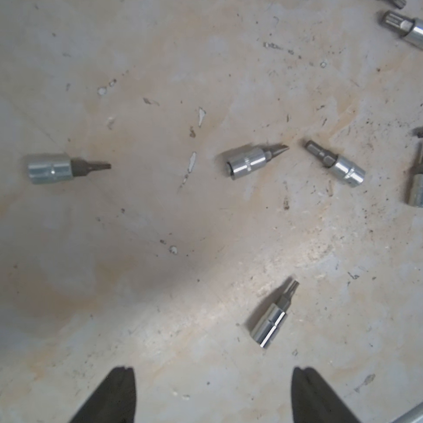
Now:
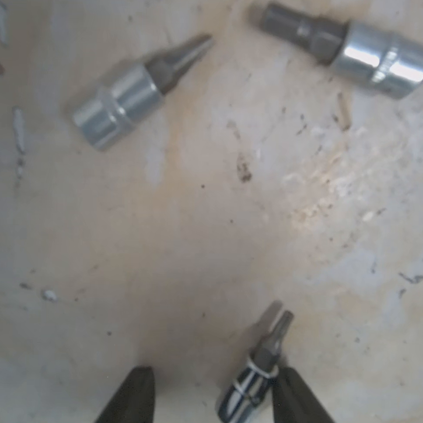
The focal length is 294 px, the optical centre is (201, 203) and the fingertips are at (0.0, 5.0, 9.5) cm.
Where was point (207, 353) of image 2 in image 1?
[247, 304]
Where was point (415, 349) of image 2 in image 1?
[353, 320]
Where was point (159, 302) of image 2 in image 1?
[231, 266]
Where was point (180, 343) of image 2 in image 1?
[234, 294]
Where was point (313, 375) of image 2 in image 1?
[301, 328]
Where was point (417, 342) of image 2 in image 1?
[354, 315]
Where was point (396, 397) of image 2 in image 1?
[342, 351]
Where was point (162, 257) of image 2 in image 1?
[239, 240]
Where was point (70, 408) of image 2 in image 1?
[157, 330]
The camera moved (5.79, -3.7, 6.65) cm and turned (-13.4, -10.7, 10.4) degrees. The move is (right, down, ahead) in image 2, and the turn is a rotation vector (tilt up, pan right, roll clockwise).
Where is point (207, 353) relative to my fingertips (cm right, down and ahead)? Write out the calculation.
Match in image 1: (247, 304)
Lens distortion: small
Without the rotation = (247, 304) rotated by (13.4, 10.7, -10.4) degrees = (314, 220)
Parallax in y = 220 - 353 = -133 px
Pixels from centre = 220 - 203 = 17 px
Depth = (focal length · move down - pixels from centre · move ahead) / parallax = (294 · (-3.7) - 17 · 6.65) / (-133) = (-1087.8 - 113.05) / (-133) = -1200.85 / (-133) = 9.0 cm
Right of the camera ≈ 0.2 cm
Down from the camera ≈ 4.3 cm
Offset = (right, down, depth) - fingertips = (0.2, 4.3, 9.0) - (0.0, 5.0, 9.5) = (0.2, -0.7, -0.5) cm
Between the fingers? yes
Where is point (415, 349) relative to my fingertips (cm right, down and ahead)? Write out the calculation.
Match in image 1: (353, 320)
Lens distortion: small
Without the rotation = (353, 320) rotated by (13.4, 10.7, -10.4) degrees = (434, 220)
Parallax in y = 220 - 349 = -129 px
Pixels from centre = 220 - 203 = 17 px
Depth = (focal length · move down - pixels from centre · move ahead) / parallax = (294 · (-3.7) - 17 · 6.65) / (-129) = (-1087.8 - 113.05) / (-129) = -1200.85 / (-129) = 9.3 cm
Right of the camera ≈ 6.8 cm
Down from the camera ≈ 4.3 cm
Offset = (right, down, depth) - fingertips = (6.8, 4.3, 9.3) - (0.0, 5.0, 9.5) = (6.8, -0.7, -0.2) cm
Between the fingers? no
